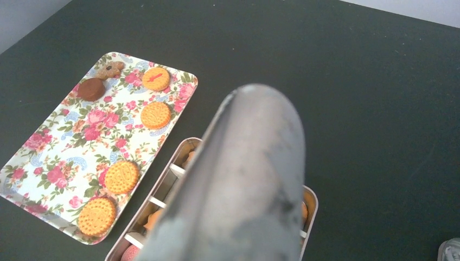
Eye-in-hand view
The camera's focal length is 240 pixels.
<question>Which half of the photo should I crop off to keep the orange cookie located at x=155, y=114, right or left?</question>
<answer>right</answer>
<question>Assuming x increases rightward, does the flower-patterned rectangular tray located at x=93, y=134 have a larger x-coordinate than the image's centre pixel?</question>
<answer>no</answer>
